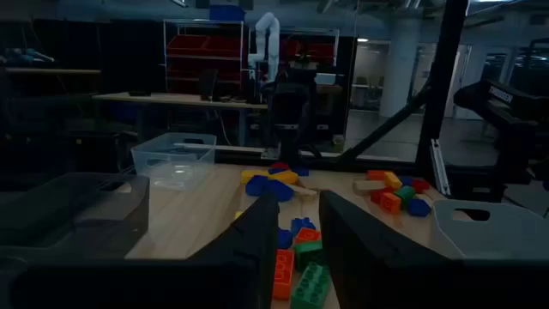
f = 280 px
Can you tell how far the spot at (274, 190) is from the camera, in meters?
0.585 meters.
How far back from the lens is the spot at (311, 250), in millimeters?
364 millimeters.
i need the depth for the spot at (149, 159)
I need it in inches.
23.0 inches.
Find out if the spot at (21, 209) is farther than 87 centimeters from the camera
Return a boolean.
False
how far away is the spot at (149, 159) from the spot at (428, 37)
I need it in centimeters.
407.9 centimeters.
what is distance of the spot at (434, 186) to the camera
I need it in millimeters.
705 millimeters.
